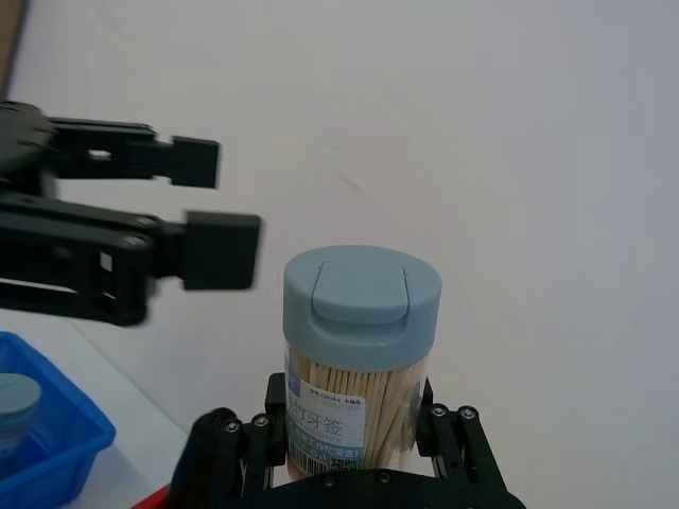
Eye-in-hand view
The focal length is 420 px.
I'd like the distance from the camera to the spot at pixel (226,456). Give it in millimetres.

Approx. 126mm.

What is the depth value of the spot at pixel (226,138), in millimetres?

Approx. 458mm.

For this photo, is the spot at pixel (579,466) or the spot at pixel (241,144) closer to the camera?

The spot at pixel (579,466).

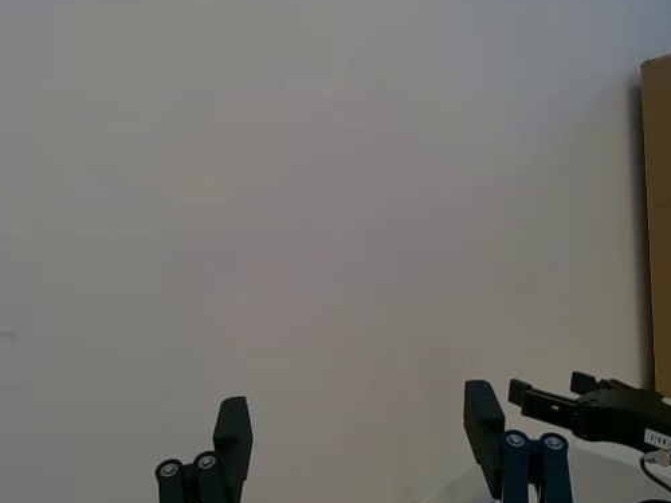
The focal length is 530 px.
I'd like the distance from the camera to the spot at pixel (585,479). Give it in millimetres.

Approx. 529mm.

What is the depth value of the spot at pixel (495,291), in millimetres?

Approx. 637mm.

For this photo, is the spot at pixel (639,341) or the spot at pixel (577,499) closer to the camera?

The spot at pixel (577,499).

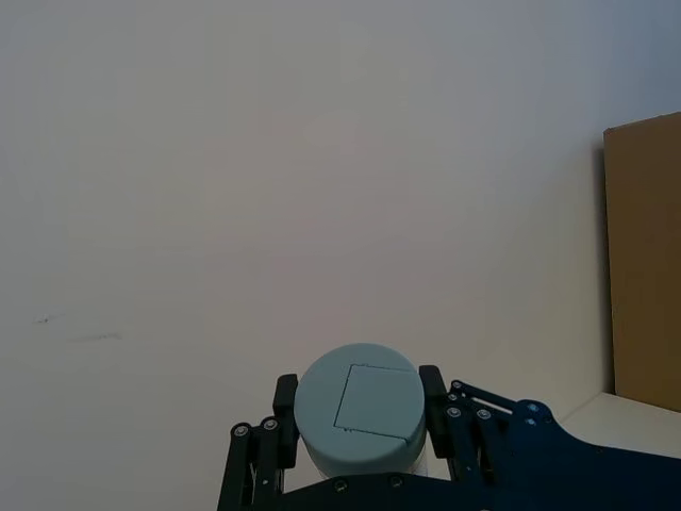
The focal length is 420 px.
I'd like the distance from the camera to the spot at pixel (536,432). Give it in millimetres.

Approx. 215mm.

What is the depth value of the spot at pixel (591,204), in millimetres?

Approx. 813mm.

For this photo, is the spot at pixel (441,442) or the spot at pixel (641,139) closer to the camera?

The spot at pixel (441,442).

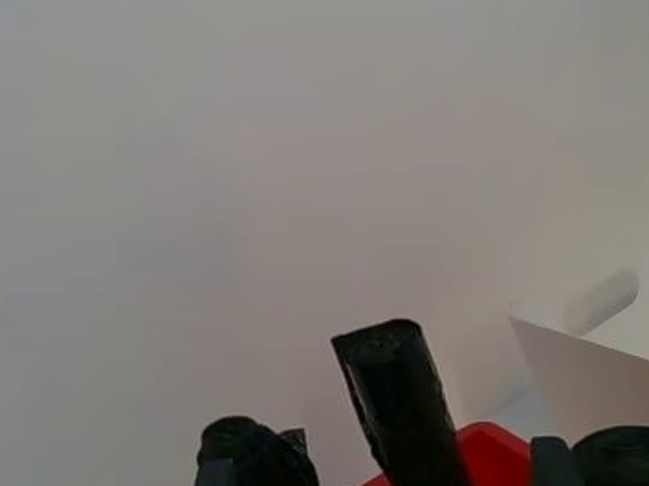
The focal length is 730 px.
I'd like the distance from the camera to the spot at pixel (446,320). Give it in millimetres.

Approx. 552mm.

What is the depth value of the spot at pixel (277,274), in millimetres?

Approx. 488mm.

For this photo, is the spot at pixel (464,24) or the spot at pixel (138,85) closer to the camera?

The spot at pixel (138,85).

